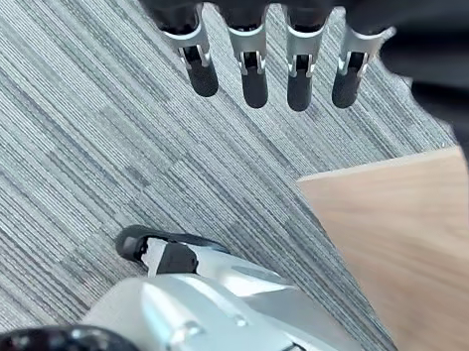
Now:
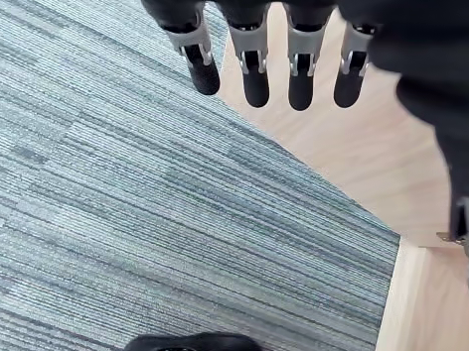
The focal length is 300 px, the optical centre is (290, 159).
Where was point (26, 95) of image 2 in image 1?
[152, 126]
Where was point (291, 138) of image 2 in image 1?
[346, 250]
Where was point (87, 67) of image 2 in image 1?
[205, 117]
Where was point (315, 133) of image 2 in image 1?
[369, 265]
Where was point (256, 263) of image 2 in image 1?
hidden
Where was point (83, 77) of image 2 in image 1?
[199, 124]
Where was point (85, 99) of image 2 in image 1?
[194, 143]
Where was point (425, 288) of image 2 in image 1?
out of view
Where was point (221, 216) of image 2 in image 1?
hidden
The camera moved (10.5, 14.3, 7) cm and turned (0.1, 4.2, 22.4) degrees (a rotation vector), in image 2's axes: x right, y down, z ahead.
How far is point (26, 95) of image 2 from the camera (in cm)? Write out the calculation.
In image 1: (152, 126)
Lens distortion: small
Corrected for the turn = (152, 126) rotated by (-0.1, -4.2, -22.4) degrees = (123, 187)
Parallax in x = 123 − 26 = 97 px
Pixels from centre = 123 − 290 = -167 px
Depth = (focal length × move right − pixels from centre × move ahead) / parallax = (300 × 10.5 − (-167) × 7) / 97 = (3150 − (-1169)) / 97 = 4319 / 97 = 44.5 cm
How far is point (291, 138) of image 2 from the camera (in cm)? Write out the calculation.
In image 1: (346, 250)
Lens distortion: small
Corrected for the turn = (346, 250) rotated by (-0.1, -4.2, -22.4) degrees = (354, 226)
Parallax in y = 226 − 138 = 88 px
Pixels from centre = 226 − 159 = 67 px
Depth = (focal length × move down − pixels from centre × move ahead) / parallax = (300 × 14.3 − 67 × 7) / 88 = (4290 − 469) / 88 = 3821 / 88 = 43.4 cm
